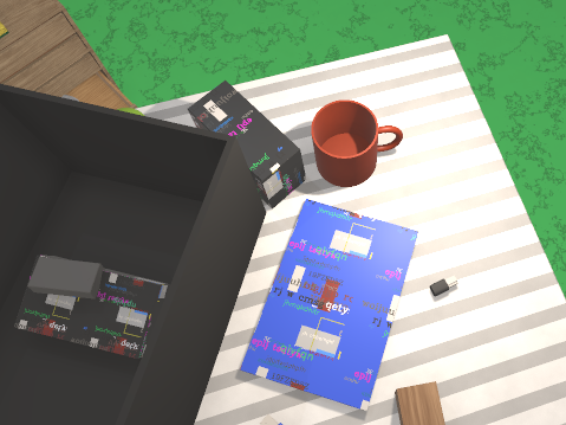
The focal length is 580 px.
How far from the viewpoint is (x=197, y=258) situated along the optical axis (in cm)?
61.5

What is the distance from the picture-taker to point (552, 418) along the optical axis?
27.00 inches

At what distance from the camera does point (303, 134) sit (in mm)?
879

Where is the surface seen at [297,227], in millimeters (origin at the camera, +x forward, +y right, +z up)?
(812, 20, -21)

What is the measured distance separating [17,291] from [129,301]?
180mm

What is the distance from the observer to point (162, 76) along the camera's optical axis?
2.104 metres

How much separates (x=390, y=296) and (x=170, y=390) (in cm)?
29.4

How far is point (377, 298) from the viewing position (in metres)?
0.760

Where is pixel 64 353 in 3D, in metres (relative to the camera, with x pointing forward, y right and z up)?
(0.797, -0.273, -0.178)

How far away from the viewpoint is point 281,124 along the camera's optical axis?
2.917 feet

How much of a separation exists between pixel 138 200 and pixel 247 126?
20.1 centimetres

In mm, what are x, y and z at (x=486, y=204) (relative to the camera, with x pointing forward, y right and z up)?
(800, 292, 11)

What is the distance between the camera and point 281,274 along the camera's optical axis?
79.0 cm

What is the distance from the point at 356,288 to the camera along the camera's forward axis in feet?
2.525

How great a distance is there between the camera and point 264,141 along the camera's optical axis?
30.40 inches

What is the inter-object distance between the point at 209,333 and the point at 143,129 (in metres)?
0.249

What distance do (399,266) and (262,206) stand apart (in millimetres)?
206
